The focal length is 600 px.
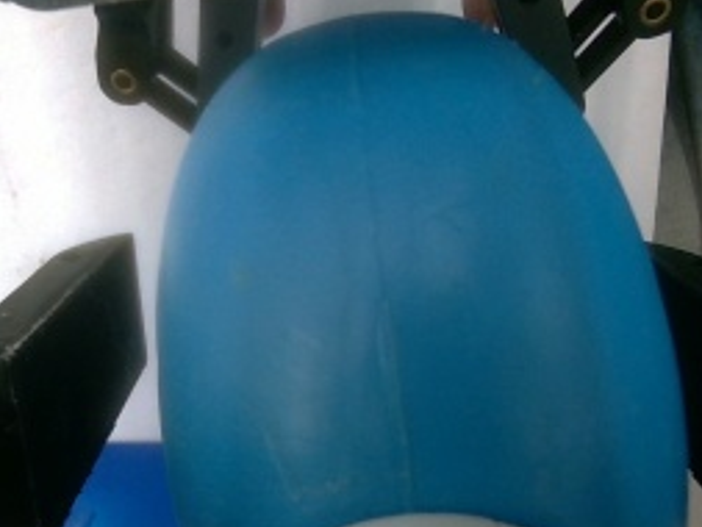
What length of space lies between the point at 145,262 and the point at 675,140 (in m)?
0.294

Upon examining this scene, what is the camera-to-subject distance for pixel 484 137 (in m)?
0.062

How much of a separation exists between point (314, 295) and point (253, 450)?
0.053ft

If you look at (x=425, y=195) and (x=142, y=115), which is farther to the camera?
(x=142, y=115)

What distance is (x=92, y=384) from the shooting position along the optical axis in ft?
0.286

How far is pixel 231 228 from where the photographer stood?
62 mm

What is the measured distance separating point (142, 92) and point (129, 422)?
21.0 centimetres

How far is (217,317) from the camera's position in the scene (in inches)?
2.37

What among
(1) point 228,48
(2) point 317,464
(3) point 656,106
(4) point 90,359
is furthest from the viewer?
(3) point 656,106

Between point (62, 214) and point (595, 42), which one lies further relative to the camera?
point (62, 214)

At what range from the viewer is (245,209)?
0.062 meters

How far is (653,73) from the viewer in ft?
0.737

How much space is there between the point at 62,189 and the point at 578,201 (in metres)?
0.232

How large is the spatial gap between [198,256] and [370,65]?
0.095 ft

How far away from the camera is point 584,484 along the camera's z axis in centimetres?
5.7

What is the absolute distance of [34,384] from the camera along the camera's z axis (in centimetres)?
7.2

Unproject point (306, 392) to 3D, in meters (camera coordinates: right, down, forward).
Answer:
(-0.004, 0.012, 0.057)

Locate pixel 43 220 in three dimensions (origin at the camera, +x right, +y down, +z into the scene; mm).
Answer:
(-131, -18, 248)

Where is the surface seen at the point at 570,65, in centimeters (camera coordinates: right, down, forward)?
(3.9, -3.5, 10.8)

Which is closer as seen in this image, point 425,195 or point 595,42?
point 425,195

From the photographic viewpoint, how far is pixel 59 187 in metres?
0.243

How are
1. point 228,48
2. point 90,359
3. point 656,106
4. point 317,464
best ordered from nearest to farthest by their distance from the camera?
point 317,464 → point 90,359 → point 228,48 → point 656,106

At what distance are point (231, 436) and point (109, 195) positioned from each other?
20.9 centimetres
